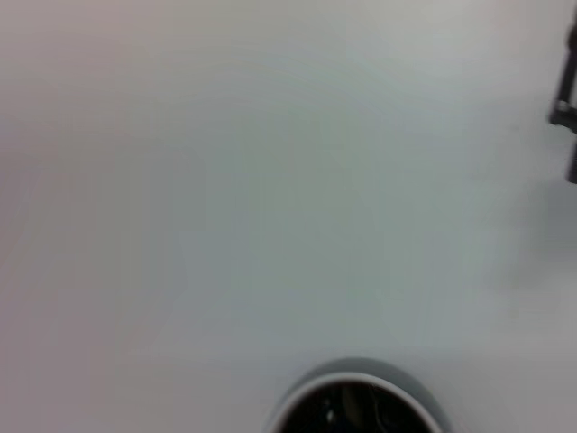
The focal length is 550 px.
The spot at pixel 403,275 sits 32 centimeters from the camera.
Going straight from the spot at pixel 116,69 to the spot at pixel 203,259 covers 16 centimeters.
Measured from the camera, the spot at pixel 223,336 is 34 centimeters away.
